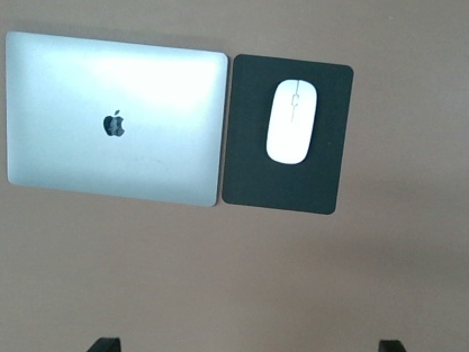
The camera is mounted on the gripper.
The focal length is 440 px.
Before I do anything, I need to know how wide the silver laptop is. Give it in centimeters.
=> About 21.2 cm.
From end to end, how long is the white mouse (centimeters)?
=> It measures roughly 11.4 cm.
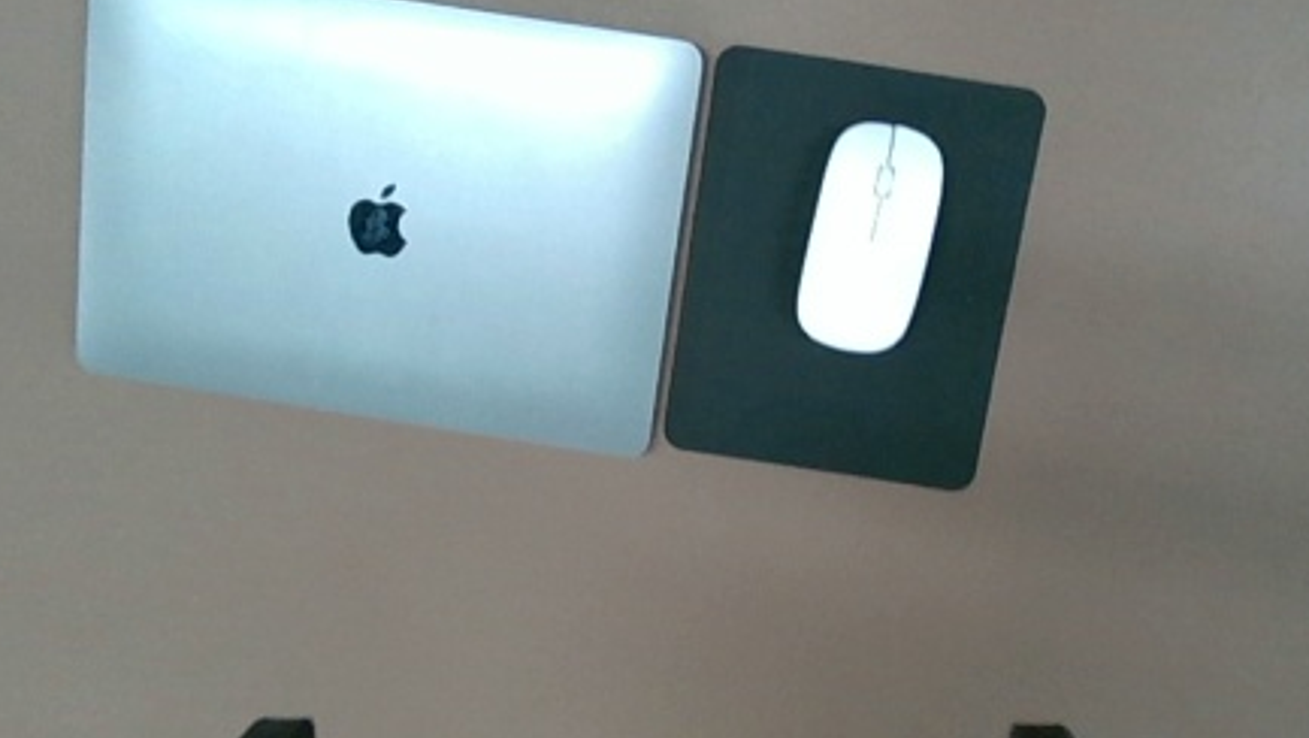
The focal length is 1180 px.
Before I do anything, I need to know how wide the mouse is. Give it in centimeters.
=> About 5.8 cm.
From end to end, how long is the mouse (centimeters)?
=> It measures roughly 11.4 cm.
